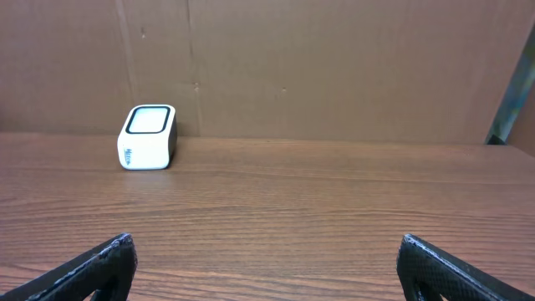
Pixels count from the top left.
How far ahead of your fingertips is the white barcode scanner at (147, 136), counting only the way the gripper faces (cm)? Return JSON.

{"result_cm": 38.0}

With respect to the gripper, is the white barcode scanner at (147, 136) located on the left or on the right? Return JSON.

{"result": "left"}

